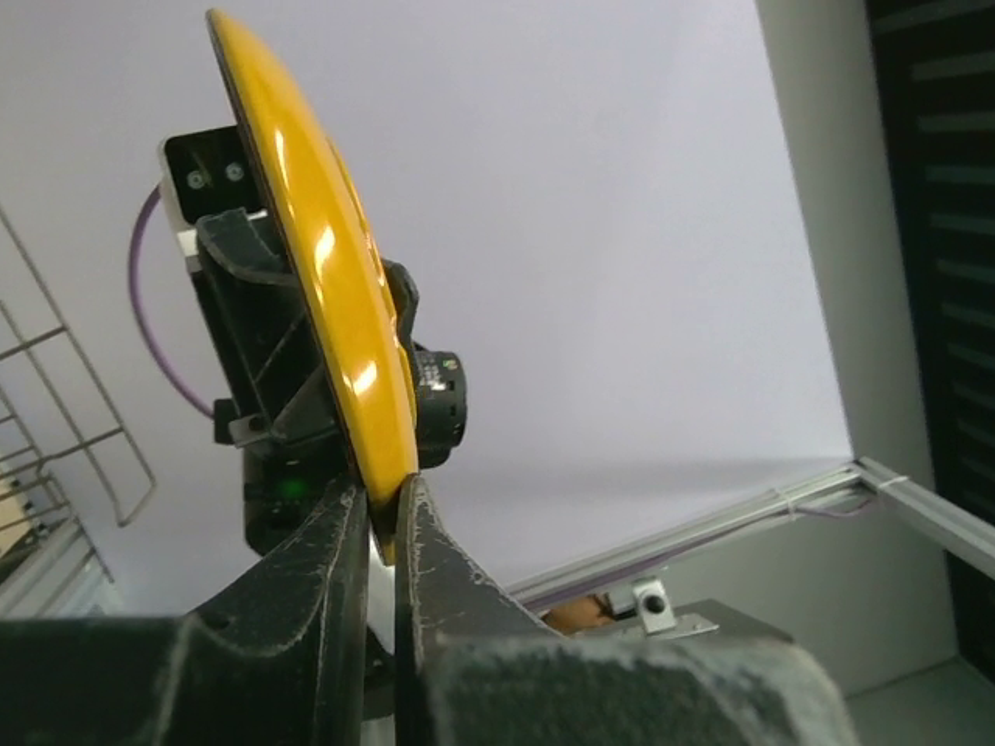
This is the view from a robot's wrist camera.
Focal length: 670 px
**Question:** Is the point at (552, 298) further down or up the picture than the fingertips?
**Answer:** up

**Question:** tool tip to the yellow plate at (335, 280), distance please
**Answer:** roughly 4.6 cm

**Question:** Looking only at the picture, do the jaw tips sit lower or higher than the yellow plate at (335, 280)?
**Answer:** lower

